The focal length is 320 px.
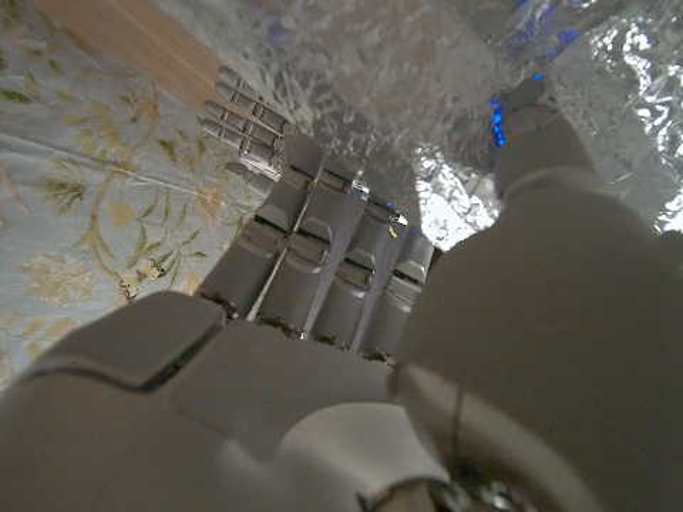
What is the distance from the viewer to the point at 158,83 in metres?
0.603

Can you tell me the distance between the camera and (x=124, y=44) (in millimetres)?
483

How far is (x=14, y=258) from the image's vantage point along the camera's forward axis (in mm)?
439

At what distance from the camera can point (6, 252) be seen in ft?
1.412

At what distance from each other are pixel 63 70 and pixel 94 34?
0.066 meters

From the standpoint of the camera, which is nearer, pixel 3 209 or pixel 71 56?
pixel 3 209

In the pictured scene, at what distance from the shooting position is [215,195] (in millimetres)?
758

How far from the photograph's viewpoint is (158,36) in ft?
1.401

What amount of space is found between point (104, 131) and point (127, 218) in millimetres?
131

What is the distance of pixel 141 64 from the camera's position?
1.779 ft

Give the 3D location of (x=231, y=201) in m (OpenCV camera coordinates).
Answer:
(-0.277, -0.126, 0.807)

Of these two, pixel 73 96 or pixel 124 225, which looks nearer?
pixel 73 96

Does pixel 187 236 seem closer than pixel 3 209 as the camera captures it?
No

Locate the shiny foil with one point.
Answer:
(370, 71)

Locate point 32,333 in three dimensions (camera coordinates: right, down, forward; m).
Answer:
(-0.450, 0.105, 0.466)

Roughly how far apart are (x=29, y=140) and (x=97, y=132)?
9.0cm

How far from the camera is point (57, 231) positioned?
47.5cm

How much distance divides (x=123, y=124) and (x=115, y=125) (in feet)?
0.043
